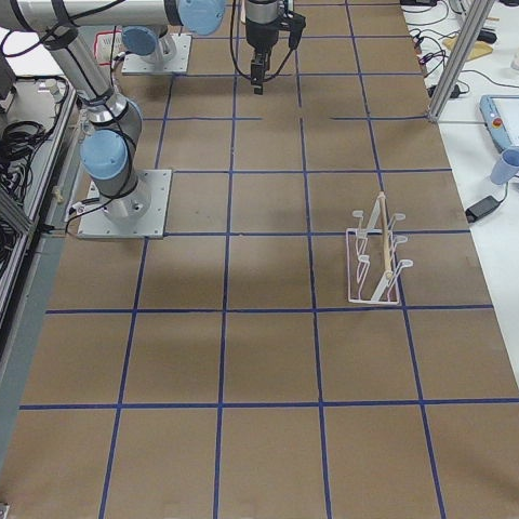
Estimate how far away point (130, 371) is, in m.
0.984
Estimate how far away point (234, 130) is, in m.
1.389
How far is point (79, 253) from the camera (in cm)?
114.9
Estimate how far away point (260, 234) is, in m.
1.179
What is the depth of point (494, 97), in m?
1.530
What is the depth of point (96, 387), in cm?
96.6
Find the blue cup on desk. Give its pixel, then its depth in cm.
(511, 161), 131.2 cm
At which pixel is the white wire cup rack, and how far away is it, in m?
(373, 268), 1.118 m
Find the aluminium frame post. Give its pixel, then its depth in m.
(477, 22), 1.097 m
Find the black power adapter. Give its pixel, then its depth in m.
(490, 203), 1.299 m
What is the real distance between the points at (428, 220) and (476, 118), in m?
0.607
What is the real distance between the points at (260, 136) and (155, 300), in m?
0.670
